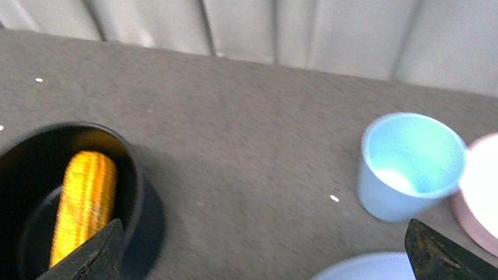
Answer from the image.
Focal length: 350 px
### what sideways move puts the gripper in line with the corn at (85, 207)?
Roughly 5.7 inches to the left.

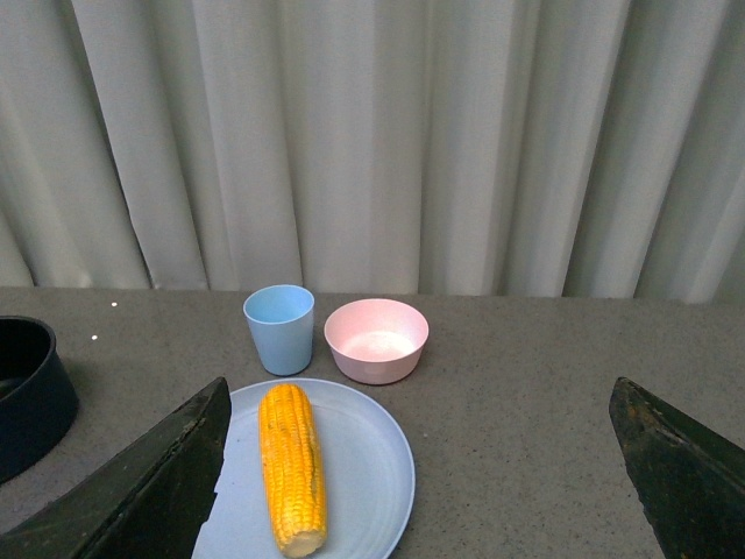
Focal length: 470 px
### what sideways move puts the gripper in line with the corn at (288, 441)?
Roughly 3.2 inches to the left.

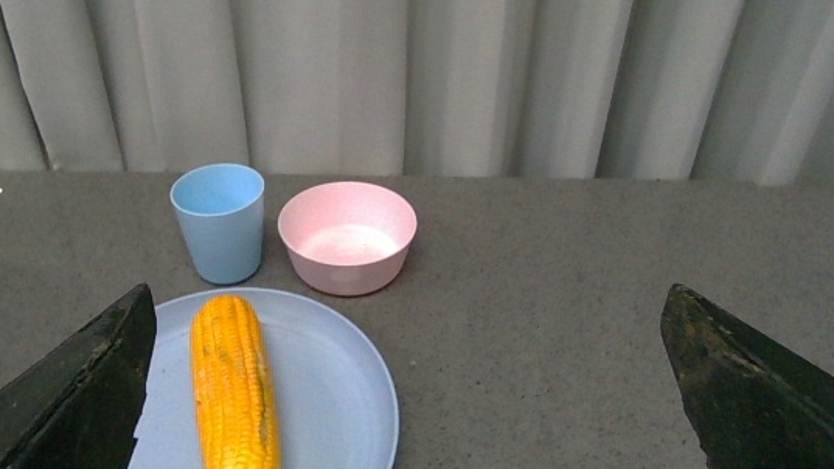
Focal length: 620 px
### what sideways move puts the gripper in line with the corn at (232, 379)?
Roughly 3.1 inches to the left.

